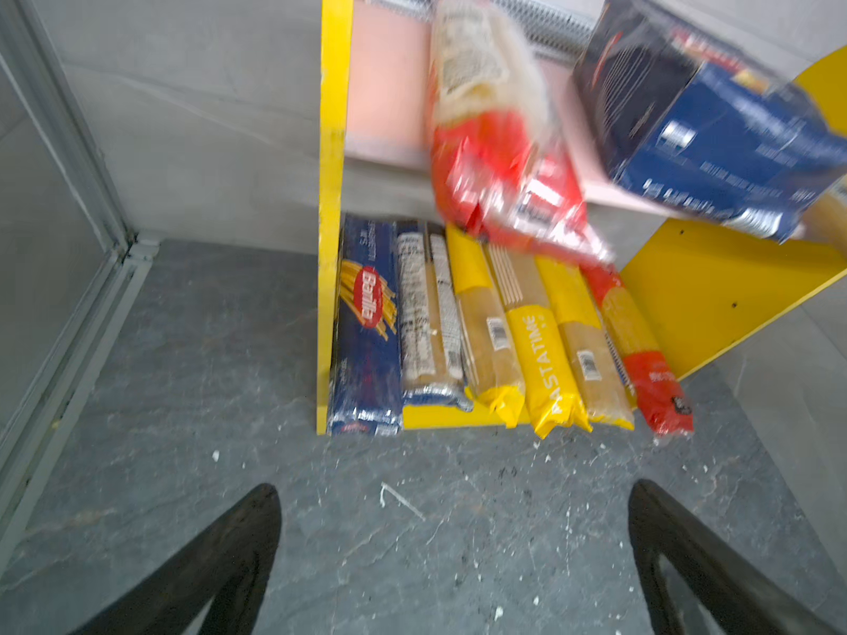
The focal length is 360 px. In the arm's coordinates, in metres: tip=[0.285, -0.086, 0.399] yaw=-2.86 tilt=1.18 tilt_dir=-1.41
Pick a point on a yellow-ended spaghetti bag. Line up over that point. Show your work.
Yellow-ended spaghetti bag: at (556, 406)
Where the gripper would land: (347, 594)
Error right in the image: about 0.186 m
Error up in the image: about 0.148 m
Image right, in the arm's axes = (cos(yaw), sin(yaw)) = (cos(-2.86), sin(-2.86)) = (-0.961, -0.278)
Image up, in the arm's axes = (-sin(yaw), cos(yaw)) = (0.278, -0.961)
Move = error right * image right + error up * image up = 0.186 * (-0.961, -0.278) + 0.148 * (0.278, -0.961) = (-0.138, -0.194) m
New position = tip + move = (0.285, -0.086) + (-0.138, -0.194) = (0.147, -0.280) m
Distance to move = sqrt((-0.138)^2 + (-0.194)^2) = 0.238 m
Lined up already (within 0.02 m)? 0.238 >= 0.02, so no
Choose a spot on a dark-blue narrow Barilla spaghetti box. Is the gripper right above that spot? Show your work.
Dark-blue narrow Barilla spaghetti box: at (366, 380)
Where the gripper would land: (347, 594)
Error right in the image: about -0.022 m (as if seen from straight overhead; perspective puts the point's pixel right of the landing spot)
Error up in the image: about 0.143 m
Image right, in the arm's axes = (cos(yaw), sin(yaw)) = (cos(-2.86), sin(-2.86)) = (-0.961, -0.278)
Image up, in the arm's axes = (-sin(yaw), cos(yaw)) = (0.278, -0.961)
Move = error right * image right + error up * image up = -0.022 * (-0.961, -0.278) + 0.143 * (0.278, -0.961) = (0.061, -0.131) m
New position = tip + move = (0.285, -0.086) + (0.061, -0.131) = (0.346, -0.217) m
Distance to move = sqrt(0.061^2 + (-0.131)^2) = 0.145 m
Lined up (within 0.02 m)? 0.145 >= 0.02, so no
